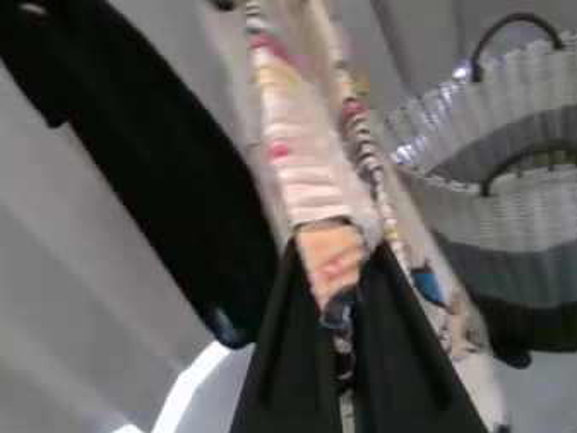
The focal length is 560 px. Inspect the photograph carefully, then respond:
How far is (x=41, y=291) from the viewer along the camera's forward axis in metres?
0.982

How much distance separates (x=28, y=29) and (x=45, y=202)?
0.516 meters

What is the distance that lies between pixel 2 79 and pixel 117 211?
0.964ft

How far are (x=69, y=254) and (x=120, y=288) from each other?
0.415ft

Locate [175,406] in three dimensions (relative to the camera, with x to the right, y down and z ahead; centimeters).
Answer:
(-24.8, 41.9, 118.2)

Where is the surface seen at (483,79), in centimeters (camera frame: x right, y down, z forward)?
(32.6, -22.7, 94.0)

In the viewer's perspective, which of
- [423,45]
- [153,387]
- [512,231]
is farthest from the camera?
[423,45]

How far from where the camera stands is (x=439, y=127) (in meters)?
1.001

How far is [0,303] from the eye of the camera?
0.943 m

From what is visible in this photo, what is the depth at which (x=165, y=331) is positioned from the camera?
115.7 cm

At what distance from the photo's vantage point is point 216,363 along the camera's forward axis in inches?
49.03

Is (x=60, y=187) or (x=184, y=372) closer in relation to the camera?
(x=60, y=187)

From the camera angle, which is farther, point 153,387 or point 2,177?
point 153,387

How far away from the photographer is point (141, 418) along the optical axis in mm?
1147

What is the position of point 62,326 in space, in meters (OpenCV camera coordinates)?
(-0.424, 0.207, 1.017)

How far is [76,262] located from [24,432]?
0.344 meters

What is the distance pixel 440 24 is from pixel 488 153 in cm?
67.6

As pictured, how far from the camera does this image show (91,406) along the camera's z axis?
1.091 m

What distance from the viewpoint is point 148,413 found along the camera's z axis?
45.46 inches

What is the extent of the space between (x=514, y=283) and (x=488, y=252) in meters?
0.088

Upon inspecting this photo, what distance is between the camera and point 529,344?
0.985 m

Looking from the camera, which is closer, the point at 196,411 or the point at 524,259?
the point at 524,259

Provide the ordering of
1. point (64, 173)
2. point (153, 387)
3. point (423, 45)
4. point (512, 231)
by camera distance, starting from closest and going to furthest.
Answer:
point (512, 231) < point (64, 173) < point (153, 387) < point (423, 45)
